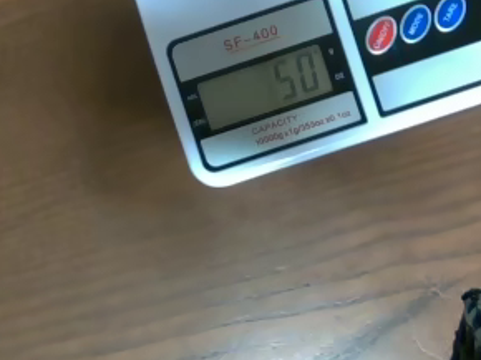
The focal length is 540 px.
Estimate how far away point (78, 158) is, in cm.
23.7
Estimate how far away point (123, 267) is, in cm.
23.1
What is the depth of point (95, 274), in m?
0.231
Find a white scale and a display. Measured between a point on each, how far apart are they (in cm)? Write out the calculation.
White scale: at (339, 9), depth ≈ 21.5 cm
Display: at (279, 82), depth ≈ 21.6 cm
Offset in the image plane ≈ 3.8 cm
Depth offset = 21.6 − 21.5 = 0.1 cm
Total distance = √(offset in the image plane² + depth offset²) = √(3.8² + 0.1²) = 3.8 cm
